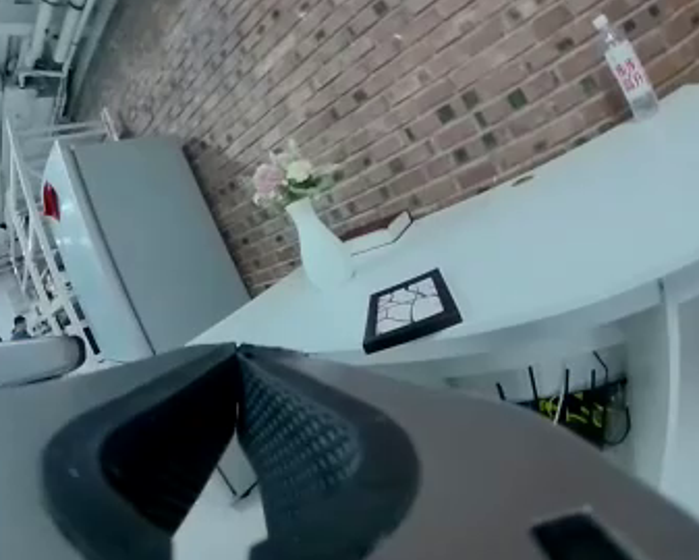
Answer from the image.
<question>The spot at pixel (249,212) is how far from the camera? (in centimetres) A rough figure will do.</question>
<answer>Approx. 122 cm</answer>
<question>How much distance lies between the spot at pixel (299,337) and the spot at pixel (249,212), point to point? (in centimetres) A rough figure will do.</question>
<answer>Approx. 84 cm</answer>
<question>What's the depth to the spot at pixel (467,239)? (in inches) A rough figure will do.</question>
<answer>Approx. 24 in</answer>
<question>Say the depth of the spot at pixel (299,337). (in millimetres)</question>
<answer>Approx. 536 mm</answer>
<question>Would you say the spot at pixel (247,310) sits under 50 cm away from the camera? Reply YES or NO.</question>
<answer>NO</answer>
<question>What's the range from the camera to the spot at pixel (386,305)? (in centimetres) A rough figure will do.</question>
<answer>Approx. 47 cm</answer>
